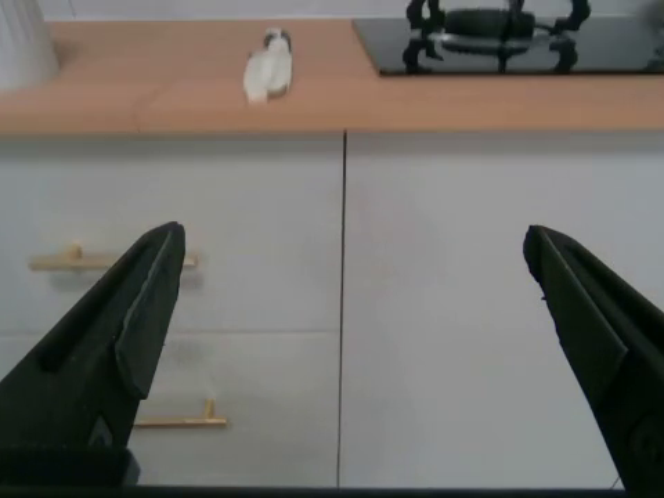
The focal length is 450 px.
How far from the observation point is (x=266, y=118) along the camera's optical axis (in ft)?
1.131

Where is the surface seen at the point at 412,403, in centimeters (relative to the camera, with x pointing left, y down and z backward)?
(-10.5, 20.0, -58.6)

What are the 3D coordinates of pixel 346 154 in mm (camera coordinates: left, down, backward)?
(-12, -79, -376)

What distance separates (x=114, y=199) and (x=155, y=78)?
0.119 metres

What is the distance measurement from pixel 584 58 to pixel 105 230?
0.504 metres

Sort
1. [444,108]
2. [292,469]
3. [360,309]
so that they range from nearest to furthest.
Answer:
[444,108] → [360,309] → [292,469]

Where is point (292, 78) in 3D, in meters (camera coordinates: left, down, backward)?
(0.036, -0.154, -0.406)

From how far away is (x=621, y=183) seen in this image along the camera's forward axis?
0.410 meters

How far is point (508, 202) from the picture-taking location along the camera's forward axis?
1.359 feet

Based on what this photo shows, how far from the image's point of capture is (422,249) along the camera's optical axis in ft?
1.449

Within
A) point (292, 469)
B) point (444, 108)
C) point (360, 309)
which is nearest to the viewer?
point (444, 108)

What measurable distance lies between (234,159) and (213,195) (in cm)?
4.0

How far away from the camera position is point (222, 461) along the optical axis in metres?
0.645

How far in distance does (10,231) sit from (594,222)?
545 millimetres

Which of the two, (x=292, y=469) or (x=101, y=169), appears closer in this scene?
(x=101, y=169)

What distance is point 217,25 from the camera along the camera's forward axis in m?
0.727

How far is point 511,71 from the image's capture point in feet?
1.393

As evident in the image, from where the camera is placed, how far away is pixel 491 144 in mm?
379

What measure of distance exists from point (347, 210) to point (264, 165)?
3.38 inches

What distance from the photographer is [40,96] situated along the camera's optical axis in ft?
1.192

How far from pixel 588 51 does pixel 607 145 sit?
7.08 inches

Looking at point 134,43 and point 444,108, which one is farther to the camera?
point 134,43
